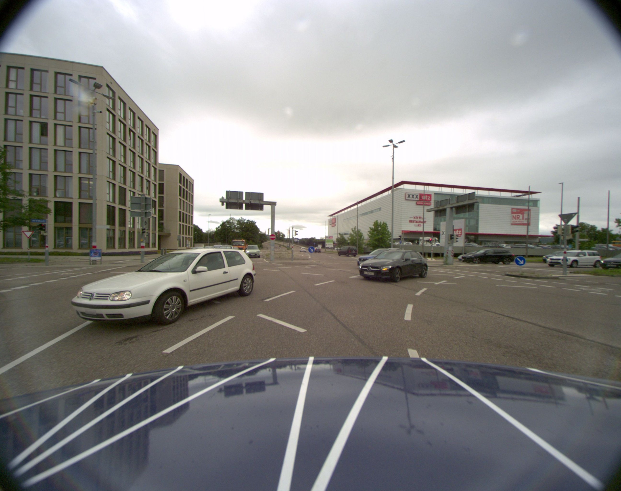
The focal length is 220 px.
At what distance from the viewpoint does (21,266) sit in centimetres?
1673

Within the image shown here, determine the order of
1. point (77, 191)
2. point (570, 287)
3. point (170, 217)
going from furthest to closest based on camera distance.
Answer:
1. point (170, 217)
2. point (77, 191)
3. point (570, 287)

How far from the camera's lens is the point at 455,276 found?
13.4m

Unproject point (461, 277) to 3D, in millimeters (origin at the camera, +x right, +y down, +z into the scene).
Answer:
(8964, 1738, 13021)

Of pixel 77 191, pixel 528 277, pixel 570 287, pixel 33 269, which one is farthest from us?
pixel 77 191

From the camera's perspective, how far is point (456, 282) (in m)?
10.7

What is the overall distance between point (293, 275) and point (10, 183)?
28.2m

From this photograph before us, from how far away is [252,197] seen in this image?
71.4 ft

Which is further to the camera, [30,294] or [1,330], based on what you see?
[30,294]

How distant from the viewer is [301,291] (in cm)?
789

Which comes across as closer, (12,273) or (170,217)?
(12,273)

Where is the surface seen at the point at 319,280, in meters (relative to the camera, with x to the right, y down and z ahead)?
(0.38, 1.55, 10.48)

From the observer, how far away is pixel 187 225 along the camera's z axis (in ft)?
220

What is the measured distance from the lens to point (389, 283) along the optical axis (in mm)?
9971

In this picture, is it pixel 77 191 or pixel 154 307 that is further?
pixel 77 191

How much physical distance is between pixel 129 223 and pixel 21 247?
11.9 metres

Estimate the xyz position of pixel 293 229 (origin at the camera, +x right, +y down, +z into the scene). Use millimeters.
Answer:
(-1813, -1899, 21943)

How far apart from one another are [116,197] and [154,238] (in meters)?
14.0

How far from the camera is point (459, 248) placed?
42.6m

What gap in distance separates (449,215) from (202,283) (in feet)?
76.2

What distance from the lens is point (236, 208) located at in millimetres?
21529

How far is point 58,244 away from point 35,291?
3416 cm

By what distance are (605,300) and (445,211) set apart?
1640 cm
